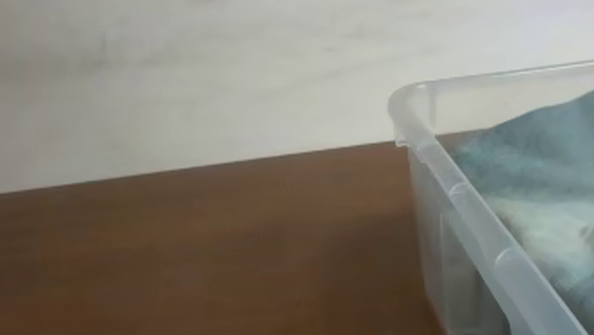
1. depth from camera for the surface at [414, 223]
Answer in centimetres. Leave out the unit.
47.4
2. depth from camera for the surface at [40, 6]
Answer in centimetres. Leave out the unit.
57.0
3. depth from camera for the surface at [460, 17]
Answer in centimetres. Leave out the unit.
59.5
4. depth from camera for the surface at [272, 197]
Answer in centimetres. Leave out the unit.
54.6
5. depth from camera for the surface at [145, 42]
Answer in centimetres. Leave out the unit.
58.7
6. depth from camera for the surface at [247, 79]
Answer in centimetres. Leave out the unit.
60.7
